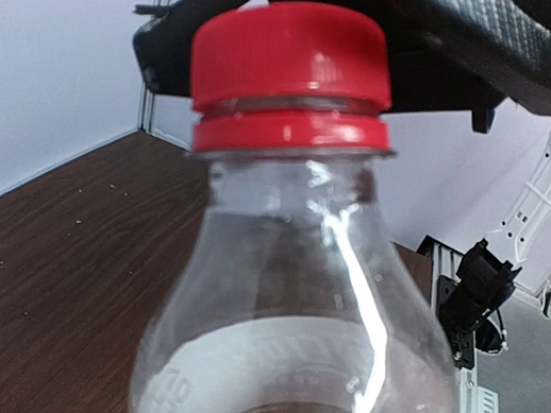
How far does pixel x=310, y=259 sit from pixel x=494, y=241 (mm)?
Approximately 468 mm.
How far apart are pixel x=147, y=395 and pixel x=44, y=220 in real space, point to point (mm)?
My estimate is 529 mm.
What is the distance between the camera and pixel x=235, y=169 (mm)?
Its depth is about 57 mm.
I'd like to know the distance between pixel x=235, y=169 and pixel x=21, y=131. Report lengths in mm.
roughly 639 mm
